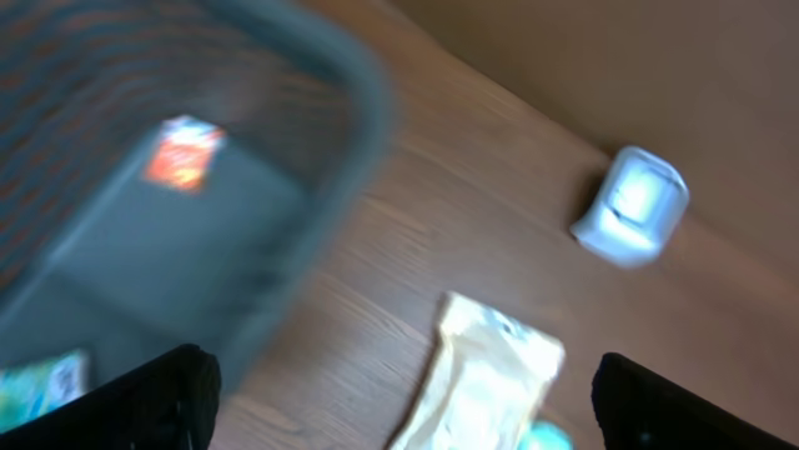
Q1. Confirm or deny: the rounded white scanner is wider than 200 mm. Return a boolean.
A1. False

Q2. For this image, determine the depth of the rounded white scanner. Measure in mm.
A2. 528 mm

